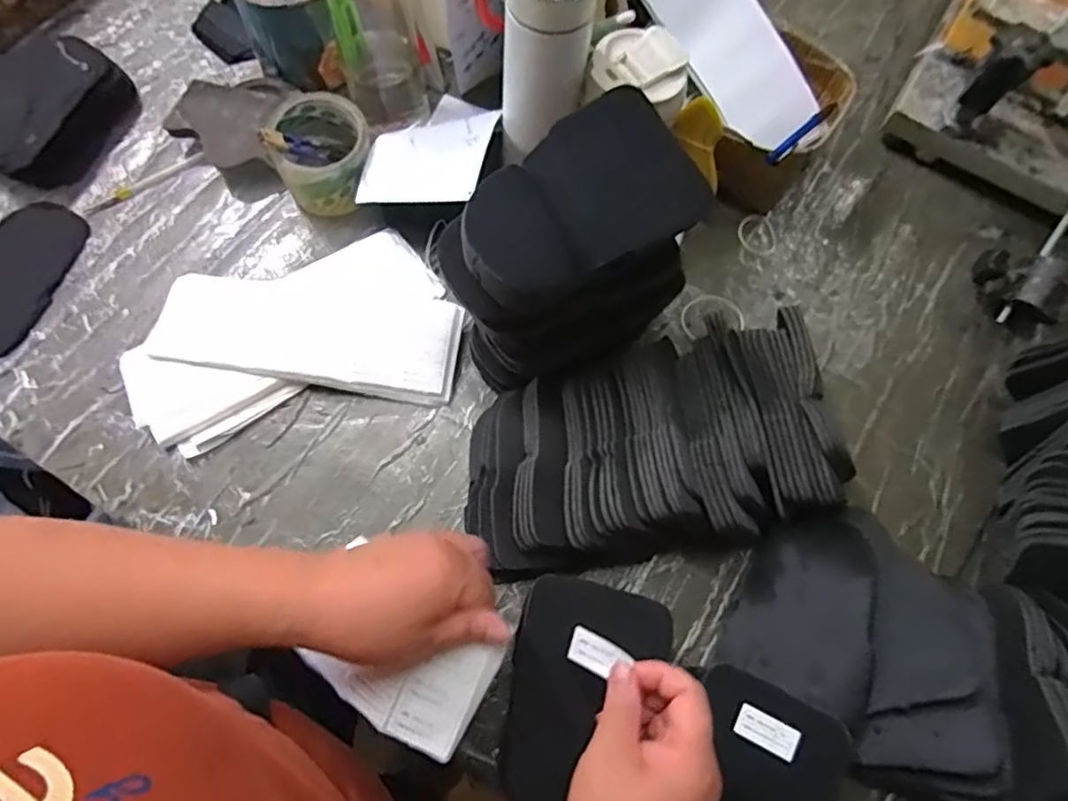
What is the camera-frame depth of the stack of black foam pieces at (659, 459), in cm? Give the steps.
Edge pixels: (464, 520), (822, 395)
Physical size parallel to the image plane: about 30.5 cm
Apparent size = sqrt((822 - 464)^2 + (520 - 395)^2) = 379 px
Focal length: about 620 px
Distance = focal length * physical size / apparent size = 620 * 30.5 / 379 = 49.9 cm
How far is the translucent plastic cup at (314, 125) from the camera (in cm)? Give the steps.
Edge pixels: (315, 92), (316, 216)
Physical size parallel to the image plane: about 11.7 cm
Apparent size = sqrt((316 - 315)^2 + (216 - 92)^2) = 124 px
Distance = focal length * physical size / apparent size = 620 * 11.7 / 124 = 58.5 cm
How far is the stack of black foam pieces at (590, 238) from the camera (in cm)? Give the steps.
Edge pixels: (471, 354), (708, 183)
Physical size parallel to the image plane: about 22.2 cm
Apparent size = sqrt((708 - 471)^2 + (354 - 183)^2) = 292 px
Distance = focal length * physical size / apparent size = 620 * 22.2 / 292 = 47.1 cm
